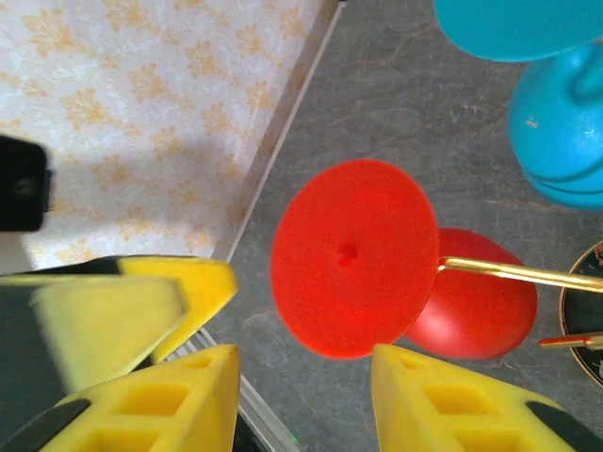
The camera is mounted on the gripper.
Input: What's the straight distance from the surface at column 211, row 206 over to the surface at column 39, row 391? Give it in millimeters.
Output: 599 millimeters
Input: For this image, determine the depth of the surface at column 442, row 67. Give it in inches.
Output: 18.7 inches
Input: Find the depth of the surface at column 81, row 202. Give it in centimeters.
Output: 53.8 centimeters
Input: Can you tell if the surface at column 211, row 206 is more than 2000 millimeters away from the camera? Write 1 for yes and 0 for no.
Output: 0
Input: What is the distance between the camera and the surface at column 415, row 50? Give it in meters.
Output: 0.507 meters
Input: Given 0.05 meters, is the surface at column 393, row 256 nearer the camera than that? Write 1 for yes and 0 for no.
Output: 0
